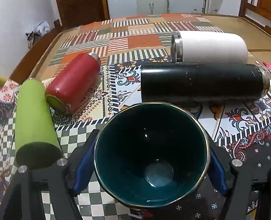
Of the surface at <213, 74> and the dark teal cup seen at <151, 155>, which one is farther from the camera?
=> The surface at <213, 74>.
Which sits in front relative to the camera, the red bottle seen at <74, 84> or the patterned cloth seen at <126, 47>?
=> The red bottle.
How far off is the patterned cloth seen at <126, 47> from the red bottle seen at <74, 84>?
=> 24.0 in.
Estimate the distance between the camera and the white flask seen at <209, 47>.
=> 8.0 in.
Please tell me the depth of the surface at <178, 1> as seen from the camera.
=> 66.1 in.
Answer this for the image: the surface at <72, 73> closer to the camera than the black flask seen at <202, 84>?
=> Nope.
